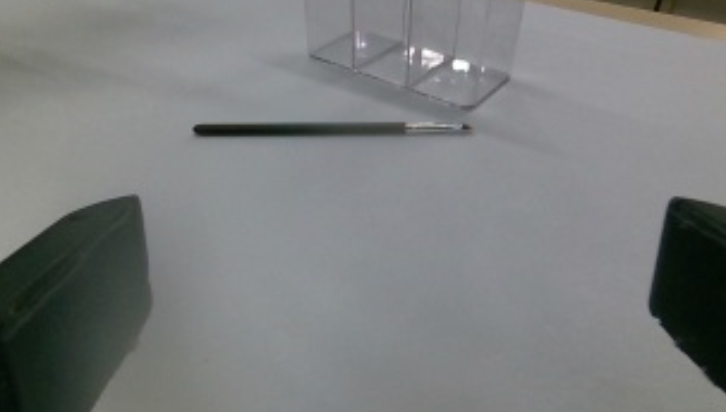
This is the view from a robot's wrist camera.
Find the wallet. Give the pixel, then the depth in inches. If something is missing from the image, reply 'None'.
None
